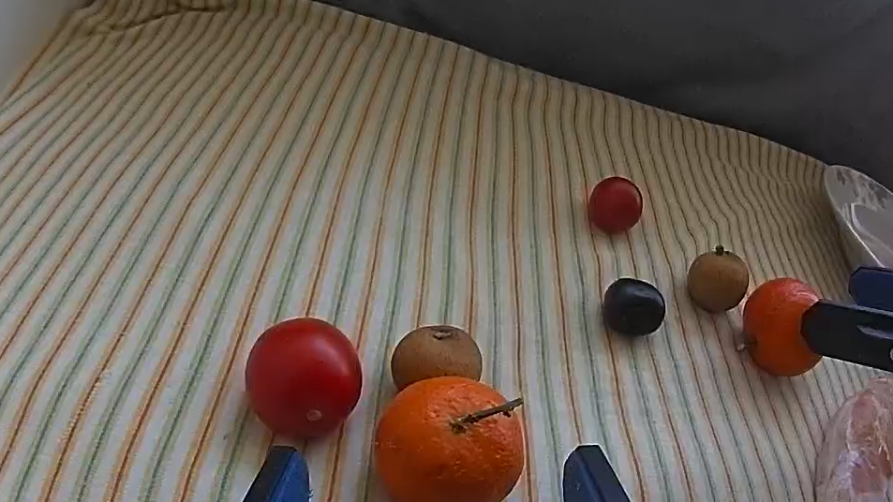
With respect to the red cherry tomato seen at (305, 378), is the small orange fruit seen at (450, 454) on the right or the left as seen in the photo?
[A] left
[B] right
[B] right
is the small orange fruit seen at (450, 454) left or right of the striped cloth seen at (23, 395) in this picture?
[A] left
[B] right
[B] right
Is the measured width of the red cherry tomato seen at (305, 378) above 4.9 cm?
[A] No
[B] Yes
[A] No
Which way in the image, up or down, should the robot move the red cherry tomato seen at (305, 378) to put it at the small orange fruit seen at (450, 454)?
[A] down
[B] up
[A] down
